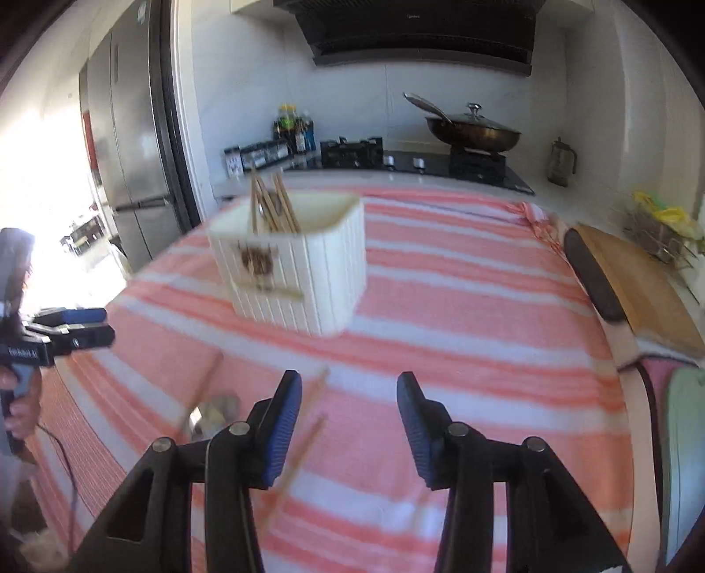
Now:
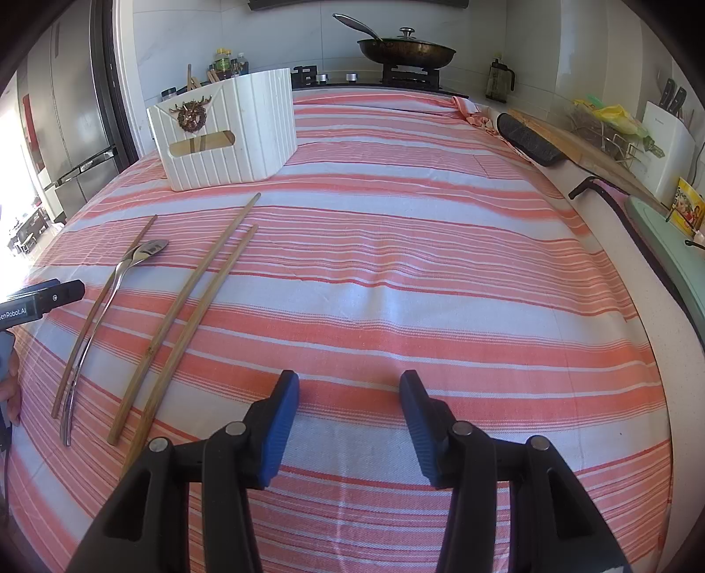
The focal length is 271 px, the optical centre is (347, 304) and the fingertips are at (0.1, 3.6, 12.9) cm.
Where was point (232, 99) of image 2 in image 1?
[302, 258]
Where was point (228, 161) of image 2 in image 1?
[296, 313]
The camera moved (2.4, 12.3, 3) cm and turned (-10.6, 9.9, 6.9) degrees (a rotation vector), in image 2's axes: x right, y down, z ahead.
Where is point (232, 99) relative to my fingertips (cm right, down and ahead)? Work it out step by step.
Same point in image 1: (302, 258)
Lens distortion: too large to triangulate
Depth by eye ~ 18.7 cm
Right of the camera ~ -11.0 cm
Down from the camera ~ -19.7 cm
From the fingertips = (right, down, depth) - fingertips = (-11.0, -19.7, 18.7) - (0.1, 3.6, 12.9) = (-11.1, -23.3, 5.8) cm
If I closed now, would that point be between the fingertips? no
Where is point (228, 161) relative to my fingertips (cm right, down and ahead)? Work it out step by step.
Same point in image 1: (296, 313)
Lens distortion: too large to triangulate
Depth by eye ~ 24.4 cm
Right of the camera ~ -13.0 cm
Down from the camera ~ -15.6 cm
From the fingertips = (right, down, depth) - fingertips = (-13.0, -15.6, 24.4) - (0.1, 3.6, 12.9) = (-13.1, -19.2, 11.5) cm
If I closed now, would that point be between the fingertips? no
